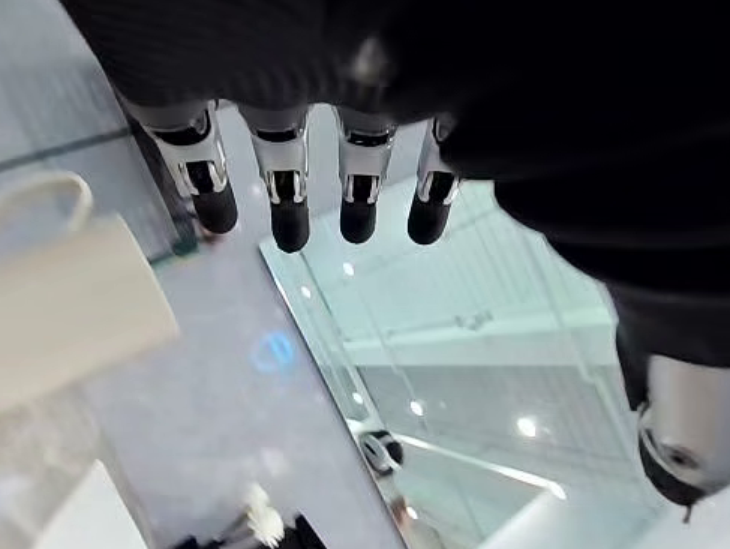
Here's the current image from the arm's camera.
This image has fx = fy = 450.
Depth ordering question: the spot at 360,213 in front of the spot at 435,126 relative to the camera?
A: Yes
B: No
B: No
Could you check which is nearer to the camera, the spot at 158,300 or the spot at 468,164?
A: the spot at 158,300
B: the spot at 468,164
B: the spot at 468,164
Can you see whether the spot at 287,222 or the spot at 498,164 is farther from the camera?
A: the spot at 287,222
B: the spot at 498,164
A: the spot at 287,222
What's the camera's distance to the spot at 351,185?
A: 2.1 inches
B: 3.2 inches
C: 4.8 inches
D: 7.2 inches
D: 7.2 inches
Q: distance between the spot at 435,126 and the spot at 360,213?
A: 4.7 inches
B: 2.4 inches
A: 4.7 inches
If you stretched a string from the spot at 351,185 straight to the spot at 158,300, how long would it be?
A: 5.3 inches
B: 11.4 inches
A: 5.3 inches
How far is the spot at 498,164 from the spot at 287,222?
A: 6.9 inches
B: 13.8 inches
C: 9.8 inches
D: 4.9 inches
D: 4.9 inches
